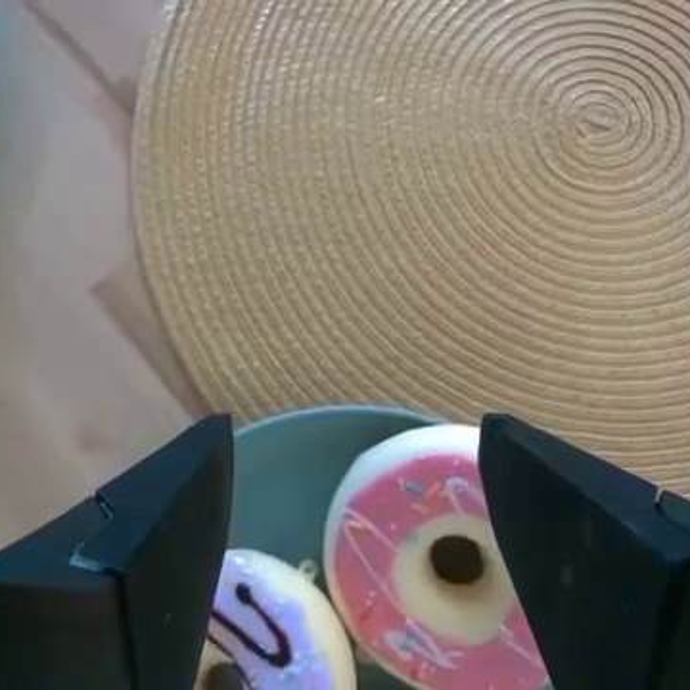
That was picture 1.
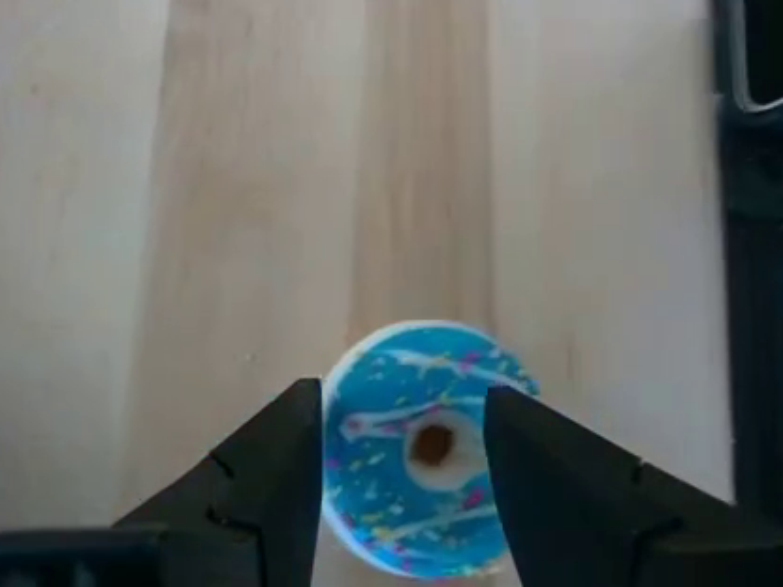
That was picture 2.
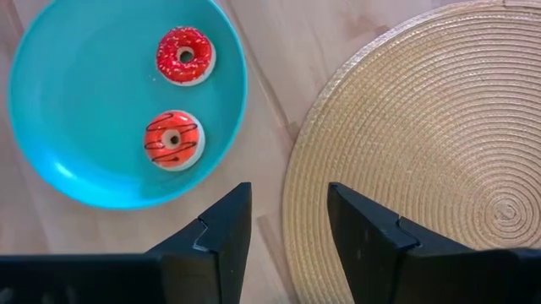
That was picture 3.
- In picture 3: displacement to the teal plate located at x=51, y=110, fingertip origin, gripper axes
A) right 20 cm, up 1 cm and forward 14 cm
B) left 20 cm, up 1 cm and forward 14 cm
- B) left 20 cm, up 1 cm and forward 14 cm
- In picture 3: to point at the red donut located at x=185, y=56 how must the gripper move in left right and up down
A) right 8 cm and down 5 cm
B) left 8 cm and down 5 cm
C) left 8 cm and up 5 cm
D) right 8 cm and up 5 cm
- C) left 8 cm and up 5 cm
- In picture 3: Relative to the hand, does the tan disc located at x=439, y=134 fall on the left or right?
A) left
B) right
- B) right
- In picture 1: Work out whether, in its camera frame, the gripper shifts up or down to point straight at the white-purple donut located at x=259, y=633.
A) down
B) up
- A) down
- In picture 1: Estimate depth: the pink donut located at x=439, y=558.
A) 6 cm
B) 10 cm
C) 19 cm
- C) 19 cm
